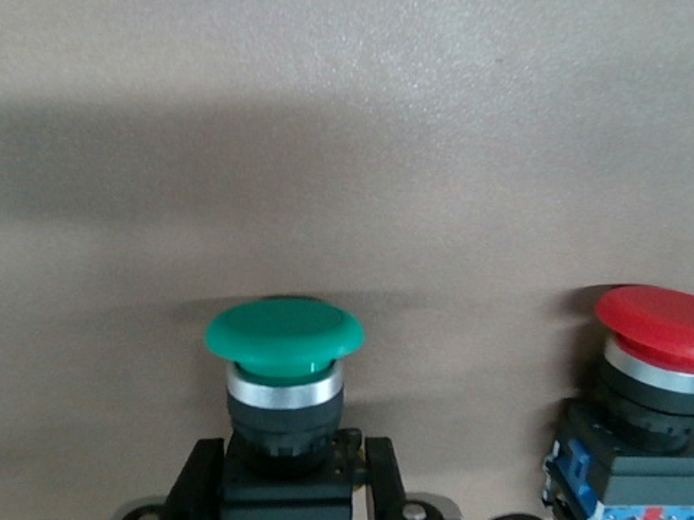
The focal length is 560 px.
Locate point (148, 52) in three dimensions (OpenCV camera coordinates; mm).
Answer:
(-48, -50, 134)

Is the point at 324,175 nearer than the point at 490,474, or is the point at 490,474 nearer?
the point at 324,175

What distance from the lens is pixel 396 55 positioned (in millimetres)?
140

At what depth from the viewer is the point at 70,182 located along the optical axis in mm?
140

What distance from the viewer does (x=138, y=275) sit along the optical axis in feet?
0.486

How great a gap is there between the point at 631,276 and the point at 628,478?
55 millimetres

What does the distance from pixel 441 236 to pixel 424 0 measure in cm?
6.0

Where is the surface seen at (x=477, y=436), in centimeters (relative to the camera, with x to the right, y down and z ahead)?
(4.0, 5.4, 17.2)

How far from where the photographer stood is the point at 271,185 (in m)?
0.145

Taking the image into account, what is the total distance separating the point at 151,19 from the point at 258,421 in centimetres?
9.8

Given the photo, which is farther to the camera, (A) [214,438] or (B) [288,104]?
(A) [214,438]

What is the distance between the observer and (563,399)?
6.75 inches

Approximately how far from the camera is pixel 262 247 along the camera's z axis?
0.491 feet

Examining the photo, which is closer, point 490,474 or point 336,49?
point 336,49

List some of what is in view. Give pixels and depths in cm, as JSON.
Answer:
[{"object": "green-capped button", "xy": [284, 334], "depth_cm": 12.8}, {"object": "red-capped button", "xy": [674, 327], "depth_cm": 14.1}]

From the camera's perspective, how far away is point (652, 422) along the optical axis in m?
0.146

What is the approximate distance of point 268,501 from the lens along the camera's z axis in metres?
0.130

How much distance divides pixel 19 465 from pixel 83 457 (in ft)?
0.062
